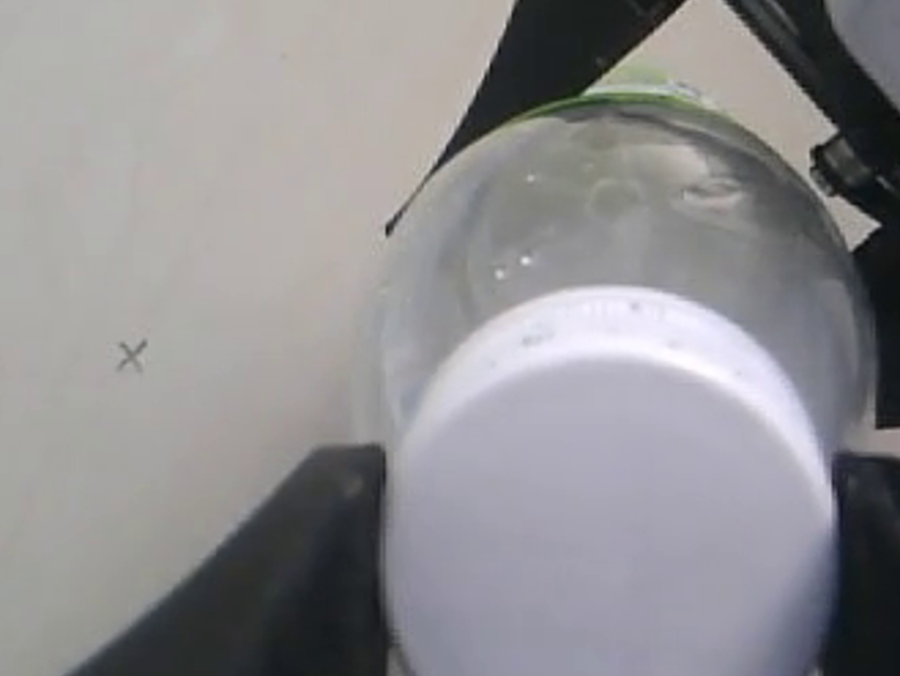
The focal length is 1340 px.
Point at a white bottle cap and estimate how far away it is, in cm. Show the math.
Pixel: (614, 502)
Endpoints: (387, 536), (835, 536)
Span in pixels = 835 − 387 = 448 px
Physical span ≈ 3.4 cm
Depth = focal length × physical span / span in pixels = 1340 × 3.4 / 448 = 10.2 cm
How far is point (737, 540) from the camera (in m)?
0.10
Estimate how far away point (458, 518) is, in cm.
10.3
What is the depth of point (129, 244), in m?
0.32
